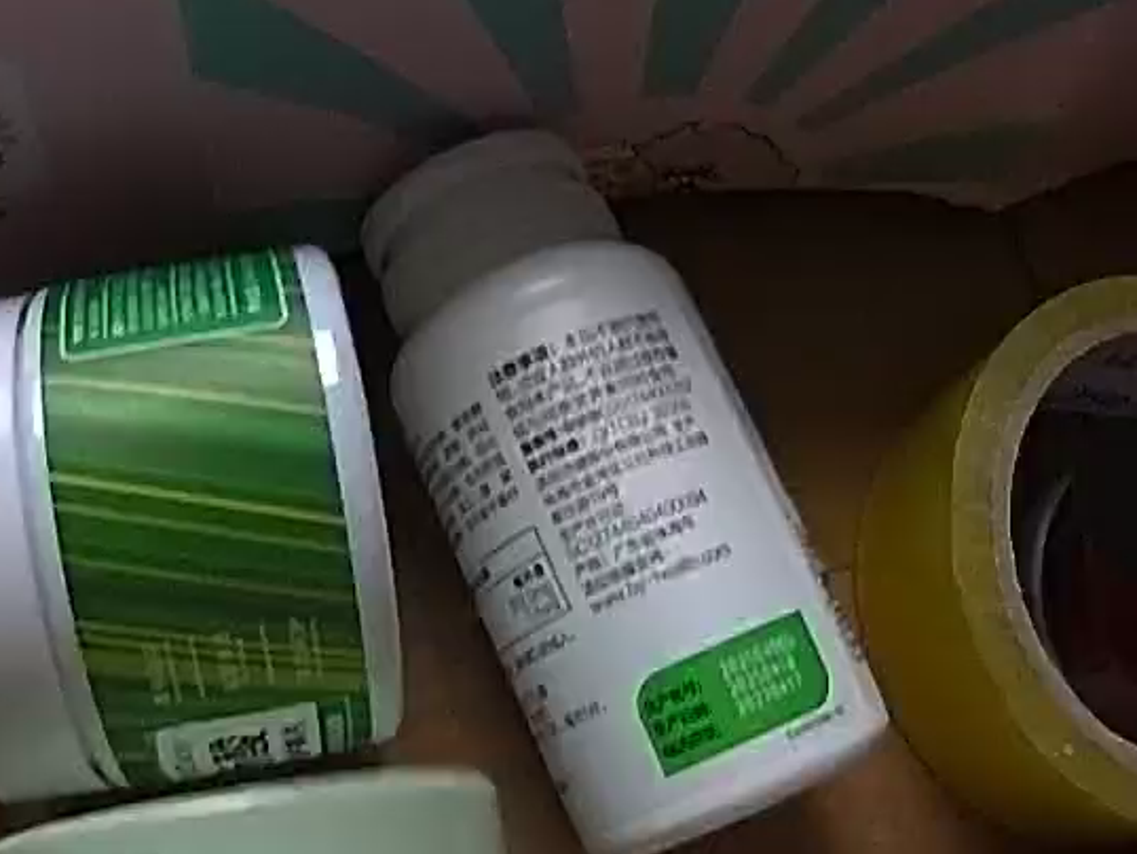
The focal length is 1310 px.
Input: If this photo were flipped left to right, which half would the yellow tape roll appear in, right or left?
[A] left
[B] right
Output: [A]
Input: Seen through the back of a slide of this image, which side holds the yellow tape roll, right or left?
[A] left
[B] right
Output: [A]
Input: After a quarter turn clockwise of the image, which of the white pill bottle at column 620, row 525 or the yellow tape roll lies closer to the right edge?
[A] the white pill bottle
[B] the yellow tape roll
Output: [A]
